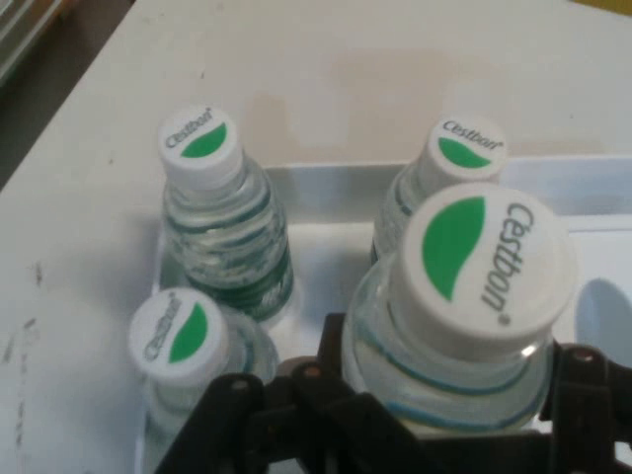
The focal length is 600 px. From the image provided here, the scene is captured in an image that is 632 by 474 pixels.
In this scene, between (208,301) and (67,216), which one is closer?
(208,301)

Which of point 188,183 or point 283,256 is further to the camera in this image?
point 283,256

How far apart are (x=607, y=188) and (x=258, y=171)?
0.245 m

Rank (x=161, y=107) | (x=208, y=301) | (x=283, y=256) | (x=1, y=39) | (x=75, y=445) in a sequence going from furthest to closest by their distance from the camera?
1. (x=1, y=39)
2. (x=161, y=107)
3. (x=75, y=445)
4. (x=283, y=256)
5. (x=208, y=301)

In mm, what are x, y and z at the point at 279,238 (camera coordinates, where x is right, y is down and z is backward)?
(-18, 1, -293)

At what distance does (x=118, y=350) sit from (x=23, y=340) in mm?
62

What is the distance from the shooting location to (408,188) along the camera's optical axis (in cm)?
26.7

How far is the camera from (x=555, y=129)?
46.2cm

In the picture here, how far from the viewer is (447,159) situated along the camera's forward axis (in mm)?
244

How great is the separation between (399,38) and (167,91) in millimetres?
196

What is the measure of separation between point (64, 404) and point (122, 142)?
19.3 centimetres

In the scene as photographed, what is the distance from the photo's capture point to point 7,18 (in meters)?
0.530

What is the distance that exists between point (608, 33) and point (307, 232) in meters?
0.314

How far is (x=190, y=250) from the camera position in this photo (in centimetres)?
27.4

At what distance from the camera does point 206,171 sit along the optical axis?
23.0cm

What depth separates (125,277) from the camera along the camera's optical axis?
0.404 m

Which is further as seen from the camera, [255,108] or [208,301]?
[255,108]

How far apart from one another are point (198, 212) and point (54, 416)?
0.640 feet

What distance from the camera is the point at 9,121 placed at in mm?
531

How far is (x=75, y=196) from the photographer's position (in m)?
0.432

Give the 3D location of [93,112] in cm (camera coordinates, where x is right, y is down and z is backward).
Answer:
(-17.3, -9.6, -46.5)

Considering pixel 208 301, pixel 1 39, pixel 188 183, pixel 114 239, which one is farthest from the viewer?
pixel 1 39

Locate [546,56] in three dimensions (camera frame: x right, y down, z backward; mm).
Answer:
(188, -147, -493)
